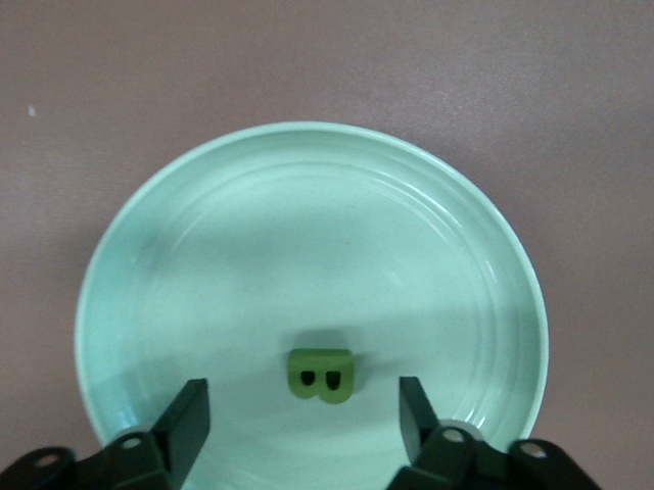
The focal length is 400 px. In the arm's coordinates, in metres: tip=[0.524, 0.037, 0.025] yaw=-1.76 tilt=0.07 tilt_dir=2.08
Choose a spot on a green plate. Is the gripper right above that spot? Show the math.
Green plate: pixel (284, 237)
Spot straight below the gripper: (307, 369)
Offset right in the picture: about -0.010 m
Offset up in the picture: about 0.061 m
Picture right, in the arm's axes = (cos(yaw), sin(yaw)) = (cos(-1.76), sin(-1.76)) = (-0.188, -0.982)
Picture up, in the arm's axes = (-sin(yaw), cos(yaw)) = (0.982, -0.188)
Move = offset right * picture right + offset up * picture up = -0.010 * (-0.188, -0.982) + 0.061 * (0.982, -0.188) = (0.062, -0.002) m
Target = tip + move = (0.524, 0.037) + (0.062, -0.002) = (0.586, 0.035) m
Distance to move = sqrt(0.062^2 + (-0.002)^2) = 0.062 m
Lined up (within 0.02 m)? 0.062 >= 0.02, so no
